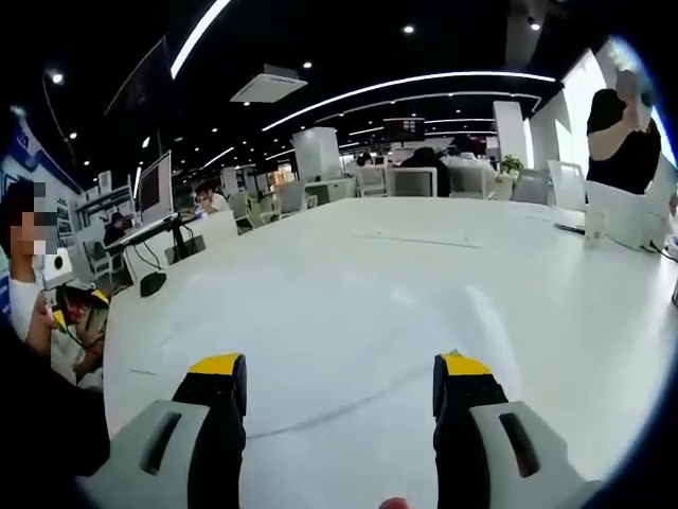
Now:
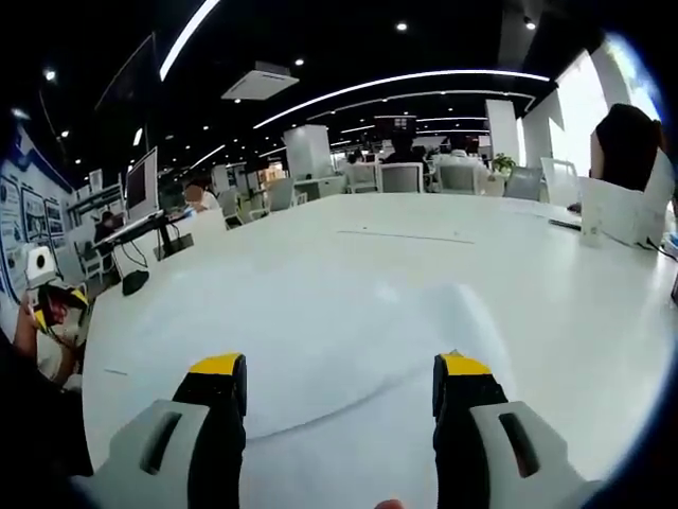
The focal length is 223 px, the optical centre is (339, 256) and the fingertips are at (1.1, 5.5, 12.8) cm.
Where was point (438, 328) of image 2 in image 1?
[448, 330]
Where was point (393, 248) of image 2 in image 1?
[405, 252]
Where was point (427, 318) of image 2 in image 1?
[438, 320]
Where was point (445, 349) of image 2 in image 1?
[447, 349]
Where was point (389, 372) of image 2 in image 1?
[395, 374]
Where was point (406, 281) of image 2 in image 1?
[418, 284]
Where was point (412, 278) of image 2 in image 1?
[424, 281]
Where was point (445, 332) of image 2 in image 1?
[456, 333]
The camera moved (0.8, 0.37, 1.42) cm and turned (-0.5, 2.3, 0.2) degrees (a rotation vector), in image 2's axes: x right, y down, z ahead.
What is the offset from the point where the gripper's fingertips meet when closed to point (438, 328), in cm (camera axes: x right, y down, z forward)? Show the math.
In image 1: (448, 330)
Lens distortion: too large to triangulate
Estimated depth ≈ 18.0 cm
Right of the camera ≈ 8.9 cm
Down from the camera ≈ 6.4 cm
Offset = (right, down, depth) - fingertips = (8.9, 6.4, 18.0) - (1.1, 5.5, 12.8) = (7.8, 0.9, 5.2) cm
Between the fingers? no
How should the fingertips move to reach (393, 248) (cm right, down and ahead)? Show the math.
In image 1: (405, 252)
Lens distortion: small
Corrected for the turn = (405, 252) rotated by (0.5, -2.3, -0.2) degrees = (395, 250)
Parallax in x = 395 - 393 = 2 px, too small to triangulate
Estimated depth ≈ 36.7 cm
Right of the camera ≈ 9.1 cm
Down from the camera ≈ -1.4 cm
Offset = (right, down, depth) - fingertips = (9.1, -1.4, 36.7) - (1.1, 5.5, 12.8) = (8.0, -6.9, 23.9) cm
Between the fingers? no
